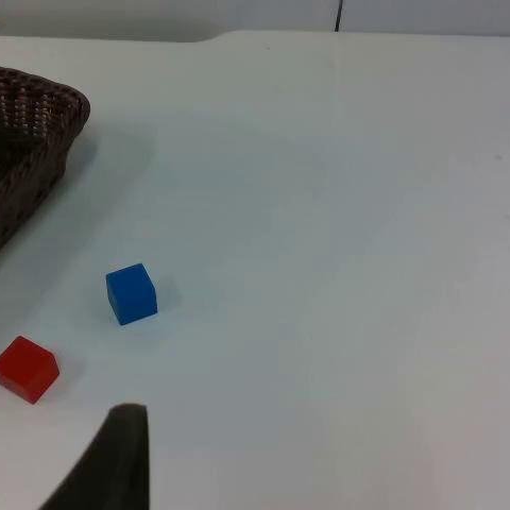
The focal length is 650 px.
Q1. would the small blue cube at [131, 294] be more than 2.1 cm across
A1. yep

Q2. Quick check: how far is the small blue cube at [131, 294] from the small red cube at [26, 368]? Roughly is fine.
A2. 9 cm

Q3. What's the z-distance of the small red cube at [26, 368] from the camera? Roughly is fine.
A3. 42 cm

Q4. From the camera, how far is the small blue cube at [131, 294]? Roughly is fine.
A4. 46 cm

